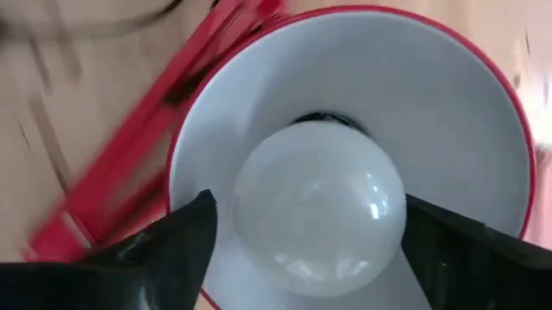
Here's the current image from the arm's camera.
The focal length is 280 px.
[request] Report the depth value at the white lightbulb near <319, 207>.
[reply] 3.4 in
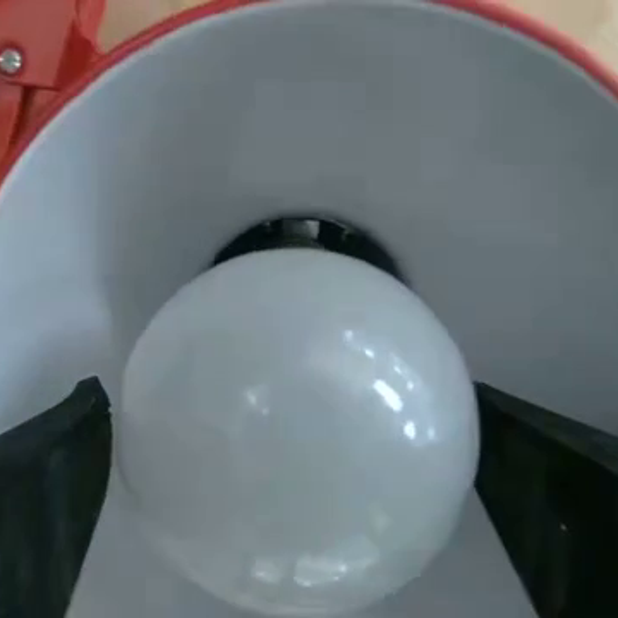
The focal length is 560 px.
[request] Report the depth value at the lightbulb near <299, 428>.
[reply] 3.2 in
